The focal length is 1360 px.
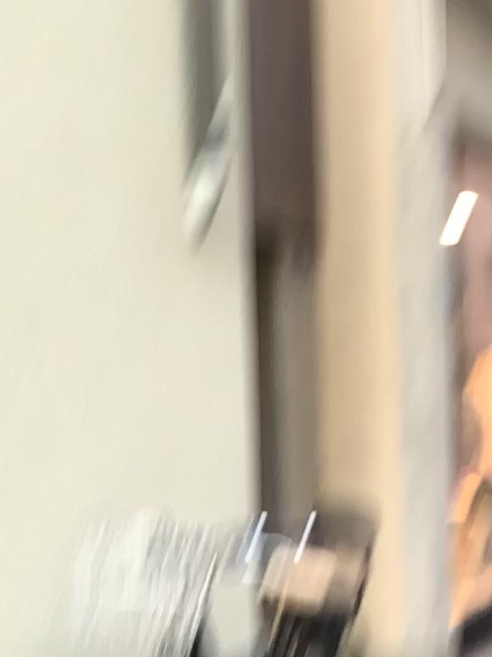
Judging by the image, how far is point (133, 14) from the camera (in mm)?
4141

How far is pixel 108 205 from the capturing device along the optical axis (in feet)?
12.9

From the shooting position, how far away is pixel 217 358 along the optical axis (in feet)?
15.2

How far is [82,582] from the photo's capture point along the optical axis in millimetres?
3531

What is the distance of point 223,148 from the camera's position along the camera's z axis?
4.67 meters

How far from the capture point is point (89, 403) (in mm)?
3751

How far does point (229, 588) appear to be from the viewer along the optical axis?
4.50 metres

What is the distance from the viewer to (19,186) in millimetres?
3497

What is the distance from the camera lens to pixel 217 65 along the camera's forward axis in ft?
15.2
